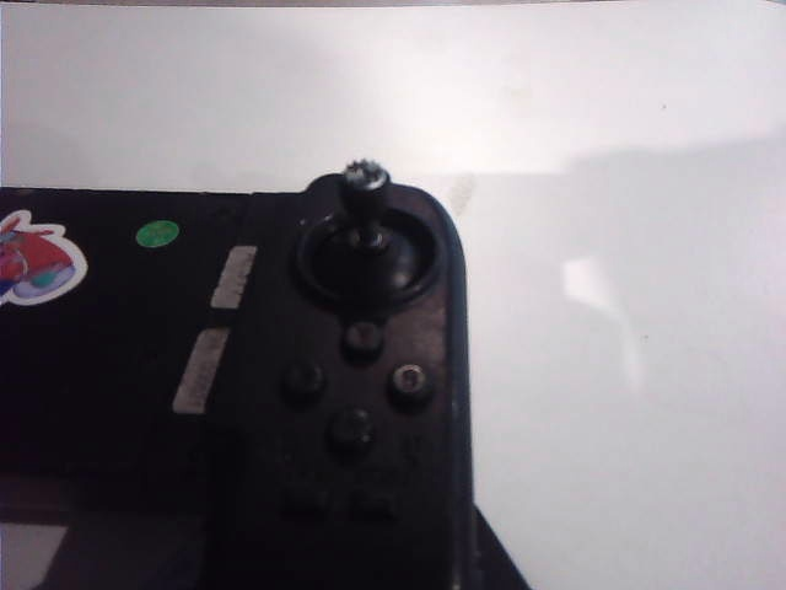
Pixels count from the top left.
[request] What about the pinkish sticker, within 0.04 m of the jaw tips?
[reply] no
